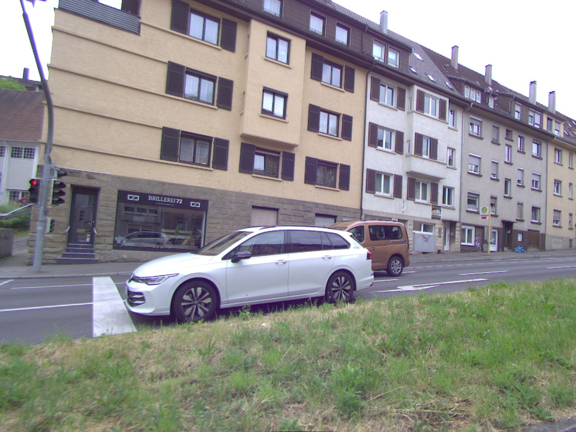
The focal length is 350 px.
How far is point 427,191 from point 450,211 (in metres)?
2.79

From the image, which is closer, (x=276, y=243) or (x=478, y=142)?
(x=276, y=243)

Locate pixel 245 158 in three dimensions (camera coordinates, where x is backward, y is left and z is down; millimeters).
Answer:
(-18638, 2198, -2900)

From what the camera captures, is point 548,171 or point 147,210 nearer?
point 147,210

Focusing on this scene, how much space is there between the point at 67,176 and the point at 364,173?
1594 cm

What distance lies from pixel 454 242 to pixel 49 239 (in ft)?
83.2

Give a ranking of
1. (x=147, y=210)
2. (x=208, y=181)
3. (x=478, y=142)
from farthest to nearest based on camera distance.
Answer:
(x=478, y=142)
(x=147, y=210)
(x=208, y=181)

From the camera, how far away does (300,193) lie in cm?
2021

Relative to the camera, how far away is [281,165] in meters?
19.8

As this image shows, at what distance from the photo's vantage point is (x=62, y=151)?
15.0 meters

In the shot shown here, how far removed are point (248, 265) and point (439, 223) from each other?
23.4 meters

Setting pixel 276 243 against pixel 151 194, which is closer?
pixel 276 243

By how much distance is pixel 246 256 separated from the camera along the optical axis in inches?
225

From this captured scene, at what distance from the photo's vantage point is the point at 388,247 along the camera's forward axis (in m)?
11.5

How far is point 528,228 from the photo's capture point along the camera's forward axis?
31925 millimetres

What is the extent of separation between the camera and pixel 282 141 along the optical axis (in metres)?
19.5

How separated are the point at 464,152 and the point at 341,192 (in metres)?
12.8

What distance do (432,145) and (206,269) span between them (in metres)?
23.4

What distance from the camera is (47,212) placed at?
12577mm

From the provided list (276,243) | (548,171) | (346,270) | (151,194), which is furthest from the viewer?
(548,171)

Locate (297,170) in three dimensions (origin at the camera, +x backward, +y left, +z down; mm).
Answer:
(-20188, -542, -2486)

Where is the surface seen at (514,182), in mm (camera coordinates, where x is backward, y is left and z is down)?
(-30902, -20306, -2880)

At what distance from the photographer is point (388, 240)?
11495mm
